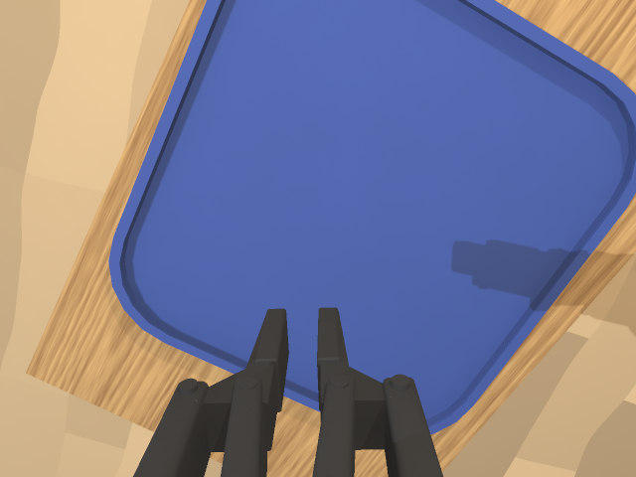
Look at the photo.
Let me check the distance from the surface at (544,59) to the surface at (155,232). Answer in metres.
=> approx. 0.238 meters
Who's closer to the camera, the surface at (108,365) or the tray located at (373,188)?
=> the tray located at (373,188)
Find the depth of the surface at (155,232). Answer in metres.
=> approx. 0.274 meters
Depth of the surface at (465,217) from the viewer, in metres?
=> approx. 0.267 meters
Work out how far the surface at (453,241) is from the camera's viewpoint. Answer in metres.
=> approx. 0.272 meters
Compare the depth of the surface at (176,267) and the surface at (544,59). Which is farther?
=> the surface at (176,267)
